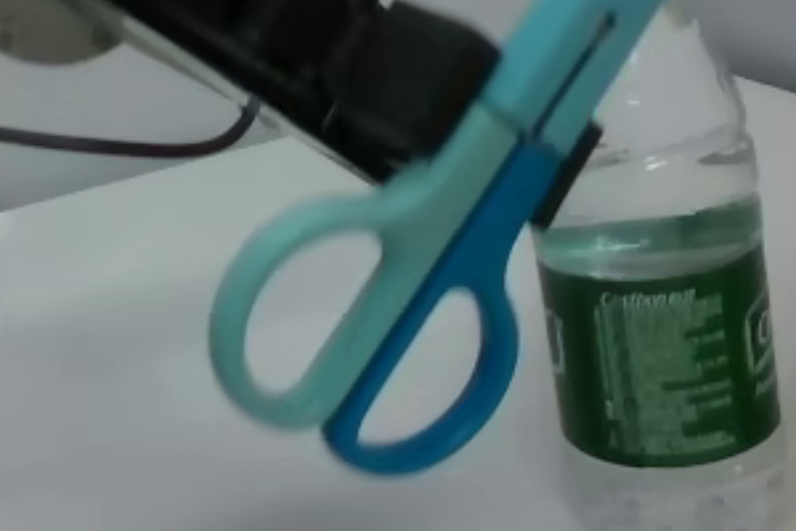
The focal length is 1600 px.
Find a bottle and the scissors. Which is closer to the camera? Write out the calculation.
Bottle: pixel (656, 240), depth ≈ 40.3 cm
Scissors: pixel (449, 219), depth ≈ 31.1 cm
Comparison: 31.1 < 40.3
Answer: scissors
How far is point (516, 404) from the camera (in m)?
0.53
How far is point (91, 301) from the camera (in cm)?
68.7
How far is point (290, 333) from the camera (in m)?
0.62
